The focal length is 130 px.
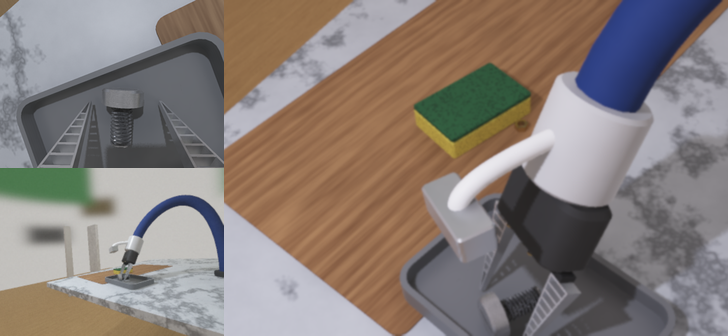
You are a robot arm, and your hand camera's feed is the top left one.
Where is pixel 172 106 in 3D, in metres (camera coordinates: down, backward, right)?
(0.022, -0.130, 0.061)

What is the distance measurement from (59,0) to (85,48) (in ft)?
0.208

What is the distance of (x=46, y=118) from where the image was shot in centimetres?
15.1

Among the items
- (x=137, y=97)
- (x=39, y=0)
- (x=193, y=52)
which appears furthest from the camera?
(x=39, y=0)

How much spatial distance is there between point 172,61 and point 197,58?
0.022m

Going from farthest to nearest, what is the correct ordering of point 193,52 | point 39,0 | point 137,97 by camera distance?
1. point 39,0
2. point 193,52
3. point 137,97

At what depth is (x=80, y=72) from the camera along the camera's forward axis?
148 mm

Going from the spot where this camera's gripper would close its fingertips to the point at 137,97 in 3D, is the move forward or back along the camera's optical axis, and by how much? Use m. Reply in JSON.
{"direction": "back", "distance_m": 0.027}

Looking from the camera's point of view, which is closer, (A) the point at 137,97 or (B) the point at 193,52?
(A) the point at 137,97

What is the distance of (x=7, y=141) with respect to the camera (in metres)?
0.167

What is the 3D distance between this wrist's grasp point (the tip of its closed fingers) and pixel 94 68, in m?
0.052

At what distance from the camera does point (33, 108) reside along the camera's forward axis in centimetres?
15.1

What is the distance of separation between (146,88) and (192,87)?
0.044 m

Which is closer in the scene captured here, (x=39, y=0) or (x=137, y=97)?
(x=137, y=97)

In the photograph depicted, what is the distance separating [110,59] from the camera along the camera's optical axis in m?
0.143

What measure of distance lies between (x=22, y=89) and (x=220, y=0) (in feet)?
0.768

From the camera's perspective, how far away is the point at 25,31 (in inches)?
6.15

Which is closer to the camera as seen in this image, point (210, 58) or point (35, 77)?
point (210, 58)

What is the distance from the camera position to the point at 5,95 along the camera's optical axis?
0.164 meters

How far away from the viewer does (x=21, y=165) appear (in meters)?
0.165

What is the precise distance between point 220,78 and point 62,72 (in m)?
0.160

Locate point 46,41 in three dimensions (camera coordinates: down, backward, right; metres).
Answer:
(-0.050, -0.153, -0.078)

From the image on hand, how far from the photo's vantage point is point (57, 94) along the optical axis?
148 mm

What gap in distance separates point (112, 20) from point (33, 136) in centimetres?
15.5

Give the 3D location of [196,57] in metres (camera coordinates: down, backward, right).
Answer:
(-0.026, -0.125, 0.082)

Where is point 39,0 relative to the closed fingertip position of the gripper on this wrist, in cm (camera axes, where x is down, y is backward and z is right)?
(-11.6, -2.3, -9.9)

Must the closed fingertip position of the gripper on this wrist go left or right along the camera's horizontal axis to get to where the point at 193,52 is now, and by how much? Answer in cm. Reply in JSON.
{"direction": "right", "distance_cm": 6.6}
